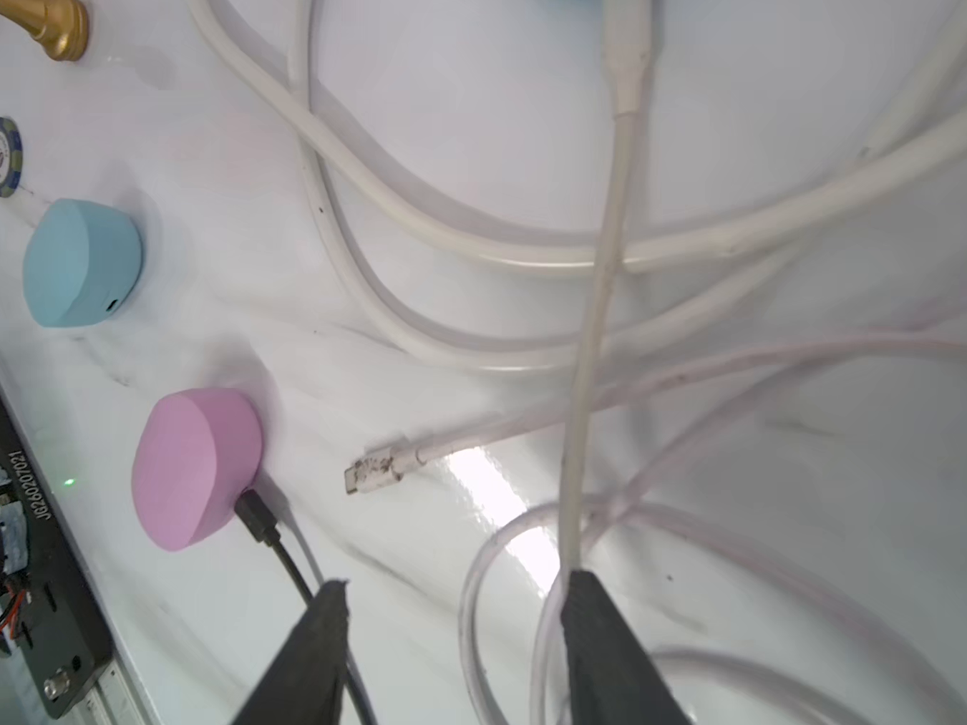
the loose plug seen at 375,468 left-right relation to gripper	left
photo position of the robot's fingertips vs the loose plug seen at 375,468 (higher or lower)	lower
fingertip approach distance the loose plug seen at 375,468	59 mm
